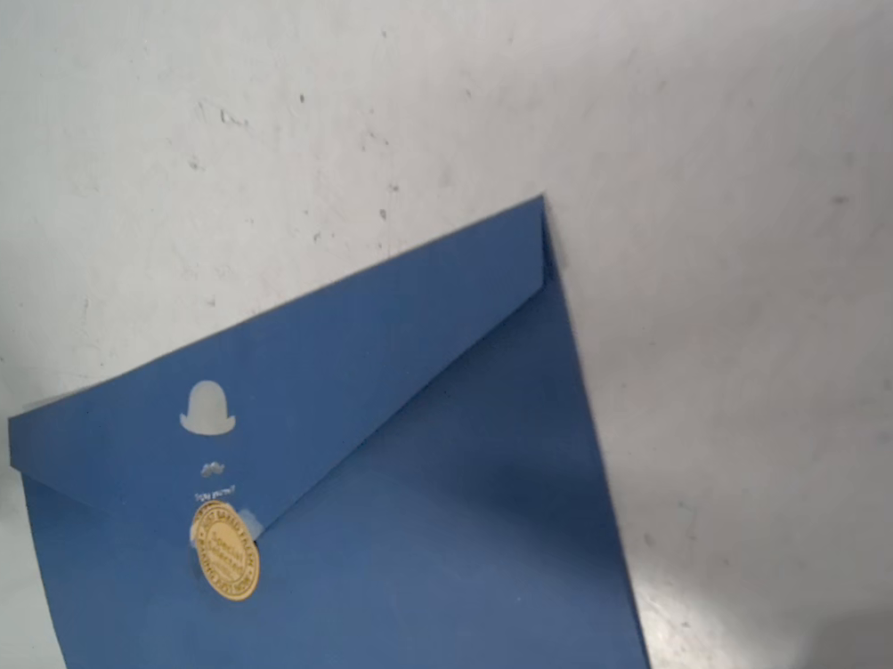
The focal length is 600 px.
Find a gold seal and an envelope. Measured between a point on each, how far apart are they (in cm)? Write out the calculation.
Gold seal: pixel (225, 544), depth ≈ 16.9 cm
Envelope: pixel (320, 511), depth ≈ 14.9 cm
Offset in the image plane ≈ 3.5 cm
Depth offset = 16.9 − 14.9 = 2.0 cm
Straight-line distance = √(offset in the image plane² + depth offset²) = √(3.5² + 2.0²) = 4.0 cm
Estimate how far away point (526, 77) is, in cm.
11.1
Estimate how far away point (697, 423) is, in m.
0.102
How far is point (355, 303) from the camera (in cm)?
13.7
